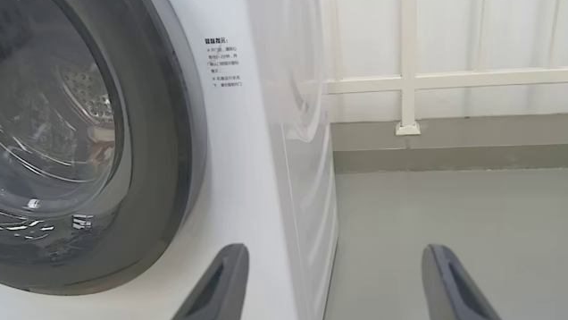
Which is further into the scene, pixel [294, 154] or pixel [517, 190]? Reply in plain English.
Pixel [517, 190] is further.

Let me know whether pixel [29, 46] is farther from the camera than 30 centimetres. Answer yes or no.
yes

what's the real distance pixel [29, 46] to pixel [150, 278]
Reply in plain English.
My estimate is 29.4 centimetres.

Which is at less depth: pixel [201, 152] or pixel [150, 278]? Reply in plain English.
That's pixel [201, 152].

Is pixel [545, 177] more in the foreground than pixel [200, 54]? Answer yes or no.
no

